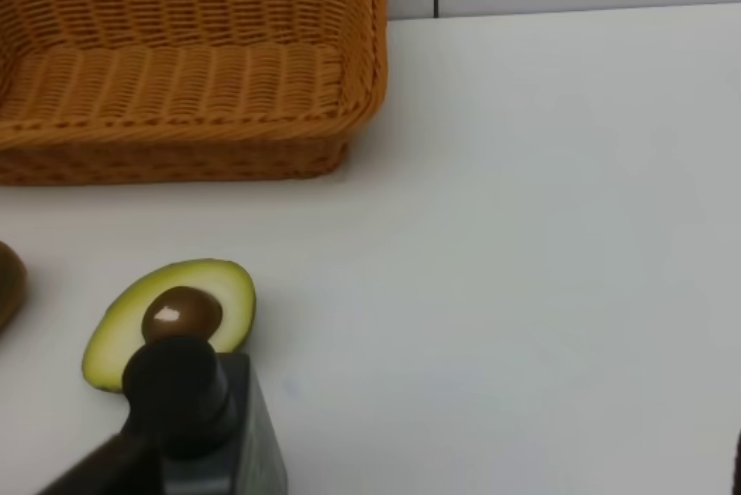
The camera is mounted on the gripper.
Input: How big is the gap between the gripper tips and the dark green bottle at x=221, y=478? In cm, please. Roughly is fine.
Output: The distance from the fingertips to the dark green bottle at x=221, y=478 is 20 centimeters.
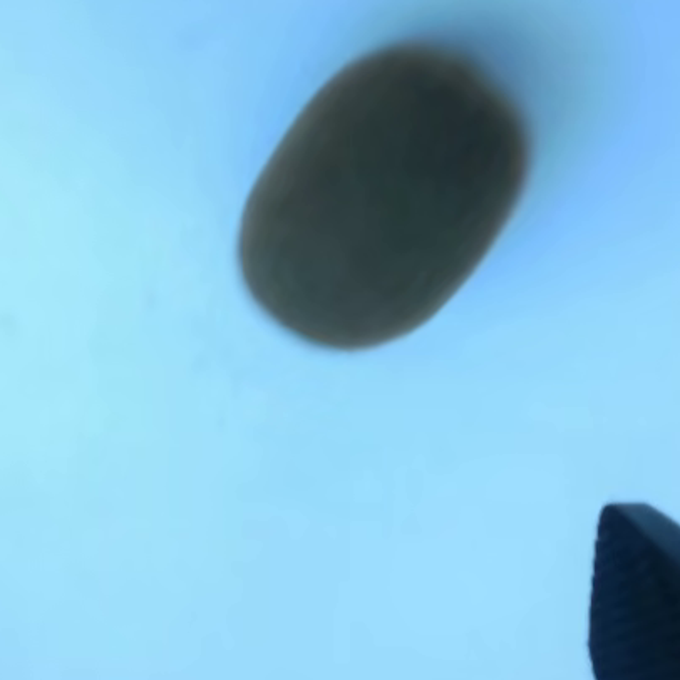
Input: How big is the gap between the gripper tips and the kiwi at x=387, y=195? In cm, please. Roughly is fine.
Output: The distance from the fingertips to the kiwi at x=387, y=195 is 12 centimeters.
